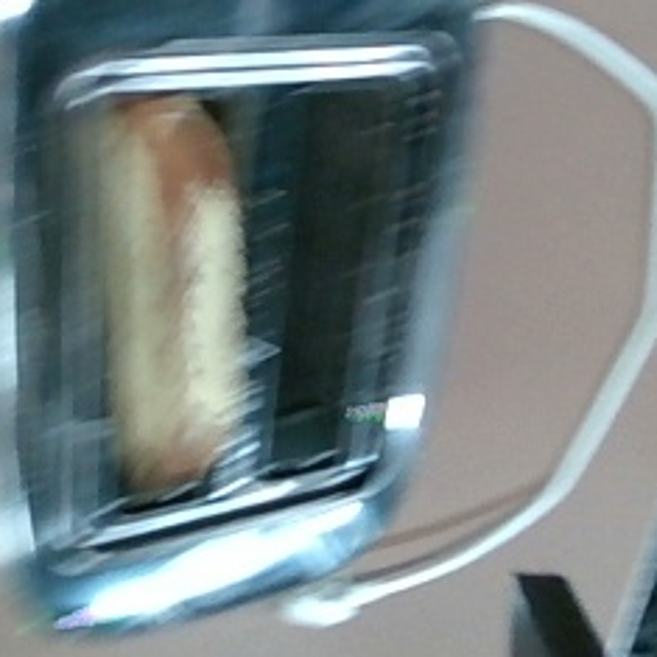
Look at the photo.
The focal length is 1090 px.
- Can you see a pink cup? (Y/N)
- N
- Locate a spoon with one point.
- I'd need a view that shows the spoon, and this one doesn't.
